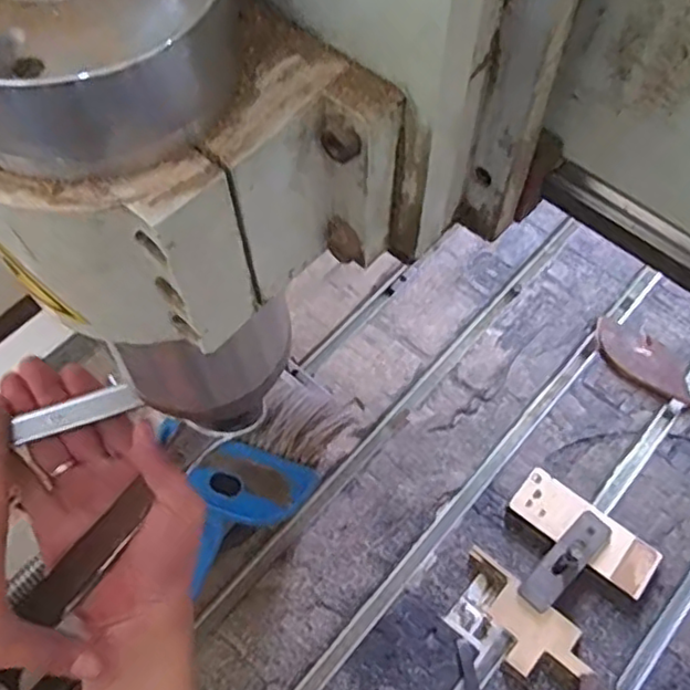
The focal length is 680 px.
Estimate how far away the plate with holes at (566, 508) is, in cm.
60.4
